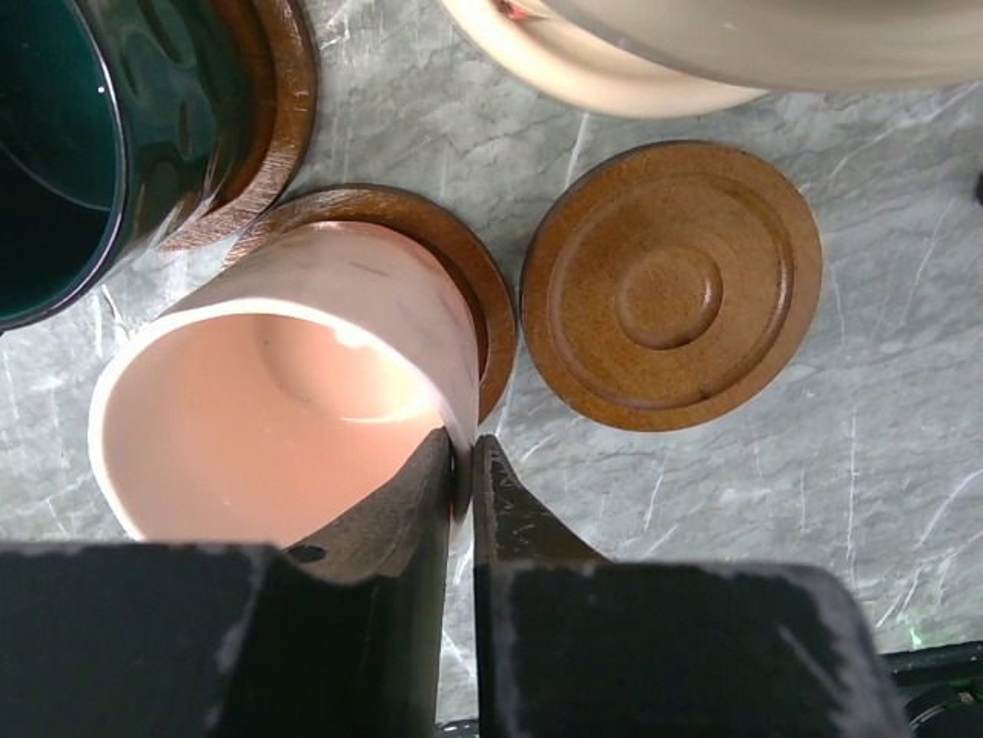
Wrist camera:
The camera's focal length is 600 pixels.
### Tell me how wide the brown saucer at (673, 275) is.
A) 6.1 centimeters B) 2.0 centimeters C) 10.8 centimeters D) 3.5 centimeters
C)

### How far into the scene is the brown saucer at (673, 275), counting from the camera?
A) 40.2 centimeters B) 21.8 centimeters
B)

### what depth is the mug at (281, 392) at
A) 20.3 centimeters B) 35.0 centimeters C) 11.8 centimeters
A)

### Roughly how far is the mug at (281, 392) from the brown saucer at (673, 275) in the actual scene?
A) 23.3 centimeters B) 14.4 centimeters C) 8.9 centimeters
B)

